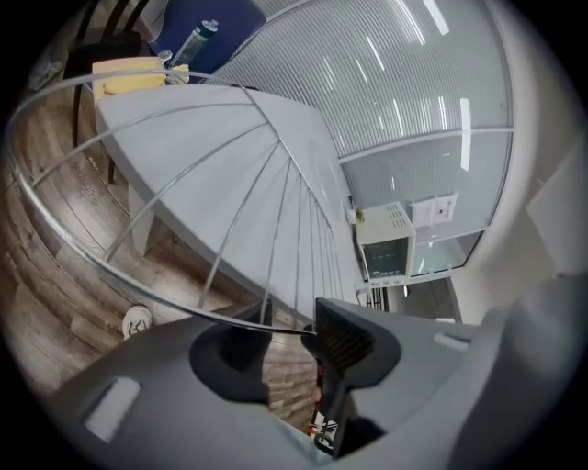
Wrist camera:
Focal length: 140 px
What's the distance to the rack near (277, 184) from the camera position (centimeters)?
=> Roughly 16.9 centimeters.
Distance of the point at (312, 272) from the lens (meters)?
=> Roughly 0.196 meters.
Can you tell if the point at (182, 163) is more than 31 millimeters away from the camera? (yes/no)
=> Yes.
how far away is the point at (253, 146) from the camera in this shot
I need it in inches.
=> Roughly 5.5 inches.
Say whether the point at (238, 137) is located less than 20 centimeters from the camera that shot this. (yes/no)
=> Yes.
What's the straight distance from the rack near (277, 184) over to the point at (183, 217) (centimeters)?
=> Roughly 11.8 centimeters.
